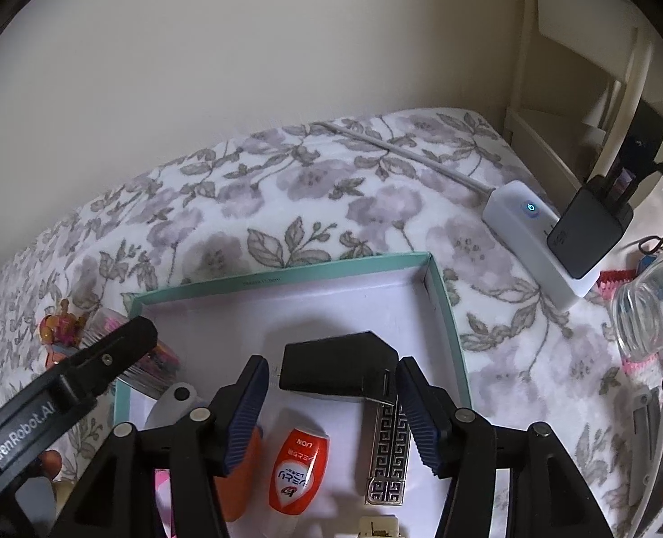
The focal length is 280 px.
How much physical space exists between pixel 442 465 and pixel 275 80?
0.399 meters

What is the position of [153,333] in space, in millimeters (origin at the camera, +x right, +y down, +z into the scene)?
(-94, 32, 122)

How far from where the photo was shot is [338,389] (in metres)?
0.113

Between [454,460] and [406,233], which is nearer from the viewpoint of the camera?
[454,460]

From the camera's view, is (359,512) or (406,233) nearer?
(359,512)

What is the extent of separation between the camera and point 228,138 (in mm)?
349

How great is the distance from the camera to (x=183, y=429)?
0.061 meters

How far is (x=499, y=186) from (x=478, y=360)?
18.7cm

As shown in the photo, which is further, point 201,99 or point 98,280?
point 201,99

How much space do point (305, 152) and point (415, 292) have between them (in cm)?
20.3

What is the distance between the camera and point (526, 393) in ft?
0.460

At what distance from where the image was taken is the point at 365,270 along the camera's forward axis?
183 mm

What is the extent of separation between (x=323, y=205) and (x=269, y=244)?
0.060 metres

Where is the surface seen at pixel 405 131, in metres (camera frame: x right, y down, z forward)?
(0.091, -0.171, 0.305)

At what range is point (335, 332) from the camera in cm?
18.1

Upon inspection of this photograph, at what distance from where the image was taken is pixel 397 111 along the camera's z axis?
335 millimetres

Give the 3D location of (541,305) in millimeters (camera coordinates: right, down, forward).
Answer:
(165, 26, 171)

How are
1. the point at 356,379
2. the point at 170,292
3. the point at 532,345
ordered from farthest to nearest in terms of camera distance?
the point at 170,292 → the point at 532,345 → the point at 356,379

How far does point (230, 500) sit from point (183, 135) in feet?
1.397

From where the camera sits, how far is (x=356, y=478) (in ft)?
0.421

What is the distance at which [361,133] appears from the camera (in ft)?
0.973

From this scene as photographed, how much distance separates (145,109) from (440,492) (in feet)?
1.702

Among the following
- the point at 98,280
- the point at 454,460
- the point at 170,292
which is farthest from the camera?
the point at 98,280
